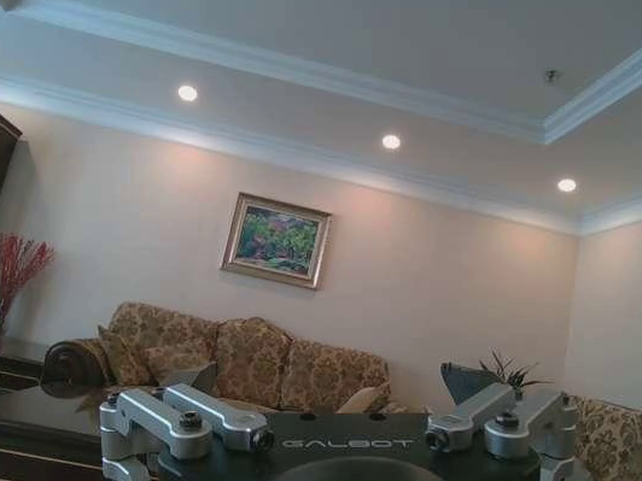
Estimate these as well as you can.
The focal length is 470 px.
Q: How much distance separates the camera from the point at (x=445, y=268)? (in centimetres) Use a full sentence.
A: The estimated depth of the point at (x=445, y=268) from the camera is 378.9 centimetres.
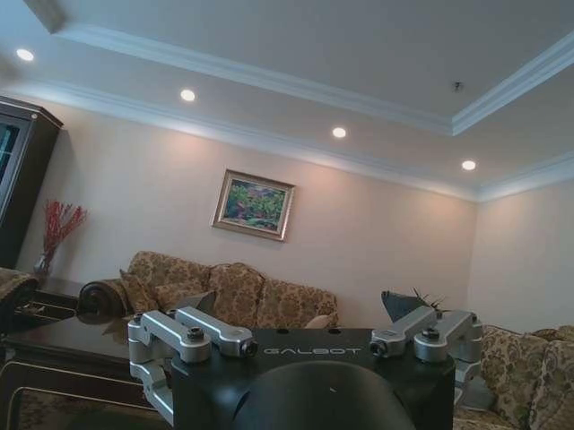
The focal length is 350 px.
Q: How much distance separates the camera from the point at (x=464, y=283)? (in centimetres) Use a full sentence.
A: The estimated depth of the point at (x=464, y=283) from the camera is 379.0 centimetres.
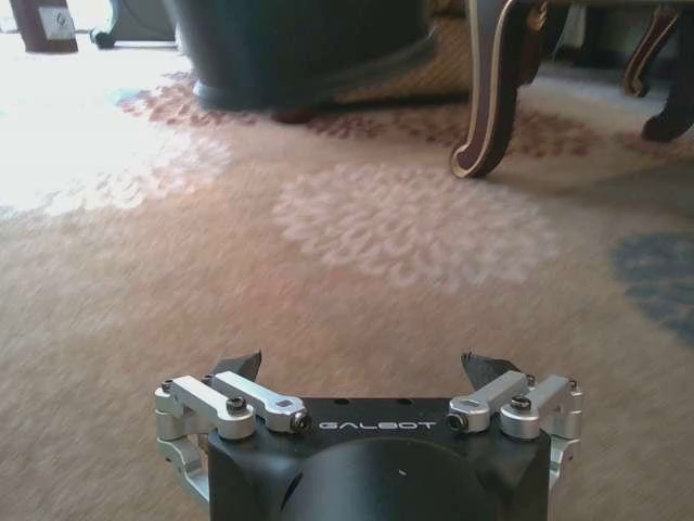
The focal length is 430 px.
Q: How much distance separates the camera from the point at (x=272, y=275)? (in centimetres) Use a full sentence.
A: The estimated depth of the point at (x=272, y=275) from the camera is 52.3 centimetres.
